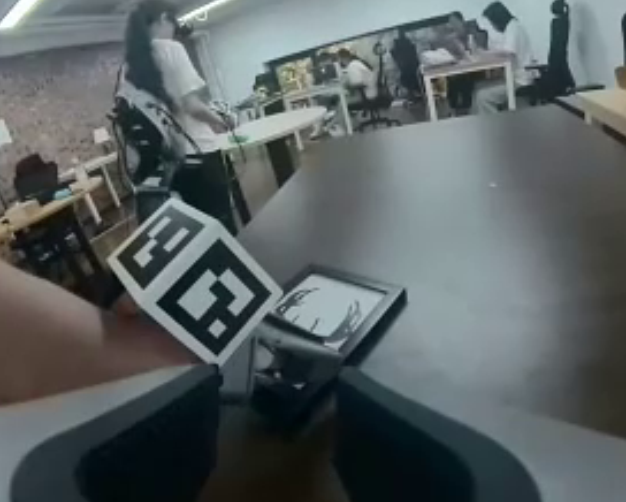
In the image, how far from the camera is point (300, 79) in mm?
4210

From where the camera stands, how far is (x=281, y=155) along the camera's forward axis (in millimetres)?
1988

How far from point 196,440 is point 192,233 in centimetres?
12.6

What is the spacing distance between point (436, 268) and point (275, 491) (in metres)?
0.304

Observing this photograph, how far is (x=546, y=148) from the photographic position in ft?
2.166

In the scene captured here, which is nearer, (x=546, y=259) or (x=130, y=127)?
(x=546, y=259)

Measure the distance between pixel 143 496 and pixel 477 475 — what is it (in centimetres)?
6.9

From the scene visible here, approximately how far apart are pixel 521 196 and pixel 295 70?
14.303 ft

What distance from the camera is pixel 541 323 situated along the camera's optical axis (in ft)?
1.020

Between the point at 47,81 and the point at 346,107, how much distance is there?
350.8 centimetres

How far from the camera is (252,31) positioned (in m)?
4.209

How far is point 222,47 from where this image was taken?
14.205 feet

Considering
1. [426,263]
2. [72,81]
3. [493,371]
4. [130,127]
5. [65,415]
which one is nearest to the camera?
[65,415]

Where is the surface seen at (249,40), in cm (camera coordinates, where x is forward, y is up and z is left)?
(426.4, 292.6, 85.3)

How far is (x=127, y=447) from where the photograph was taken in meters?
0.062

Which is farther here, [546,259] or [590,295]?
[546,259]

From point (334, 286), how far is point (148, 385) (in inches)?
14.14

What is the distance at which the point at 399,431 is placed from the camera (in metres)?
0.073

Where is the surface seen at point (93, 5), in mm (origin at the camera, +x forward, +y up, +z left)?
(3196, 3010, 2713)

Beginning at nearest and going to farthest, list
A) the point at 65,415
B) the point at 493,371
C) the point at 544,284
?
1. the point at 65,415
2. the point at 493,371
3. the point at 544,284

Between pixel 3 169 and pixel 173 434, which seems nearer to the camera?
pixel 173 434

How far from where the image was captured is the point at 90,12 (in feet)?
10.929

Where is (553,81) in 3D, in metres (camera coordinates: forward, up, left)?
(2.418, 1.349, -2.041)
